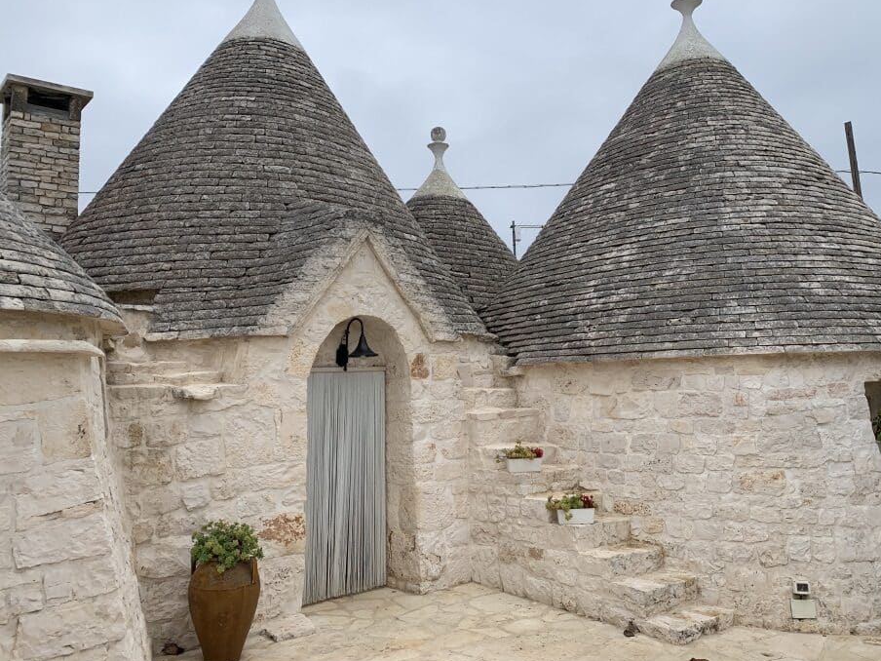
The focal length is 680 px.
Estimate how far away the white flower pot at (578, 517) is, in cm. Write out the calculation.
Edges: (557, 517), (595, 515)
Real size ≈ 37.2 cm
Apparent size = √((595 − 557)² + (517 − 515)²) = 38 px
Depth = focal length × real size / apparent size = 680 × 37.2 / 38 = 665.7 cm
